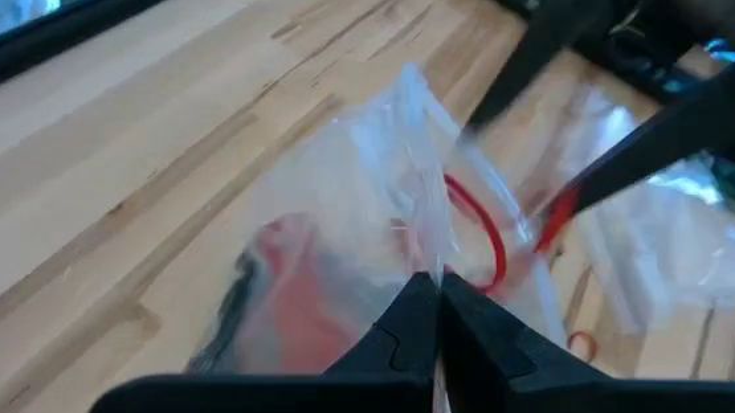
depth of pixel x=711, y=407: 0.033 metres
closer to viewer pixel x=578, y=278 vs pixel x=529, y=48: pixel x=529, y=48
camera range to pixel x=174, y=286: 0.289 metres
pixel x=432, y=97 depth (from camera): 0.437 metres
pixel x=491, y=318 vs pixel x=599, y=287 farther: pixel x=599, y=287
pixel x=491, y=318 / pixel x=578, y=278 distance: 0.331 metres
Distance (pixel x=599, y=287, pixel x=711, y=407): 0.376 metres
